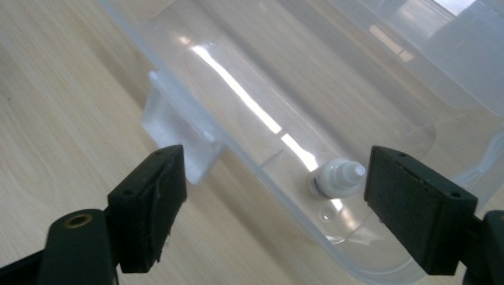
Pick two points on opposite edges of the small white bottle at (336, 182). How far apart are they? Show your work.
Actual size: about 2.9 cm
Edge pixels: (336, 159), (336, 197)
Apparent size = 197 - 159 = 38 px
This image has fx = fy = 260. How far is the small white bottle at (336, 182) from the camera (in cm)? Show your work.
Depth = focal length * actual size / apparent size = 260 * 2.9 / 38 = 19.8 cm
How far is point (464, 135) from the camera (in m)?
0.262
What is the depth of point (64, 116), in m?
0.258
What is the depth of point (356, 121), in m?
0.263
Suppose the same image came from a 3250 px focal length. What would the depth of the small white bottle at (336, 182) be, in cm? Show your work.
Depth = focal length * actual size / apparent size = 3250 * 2.9 / 38 = 248.0 cm
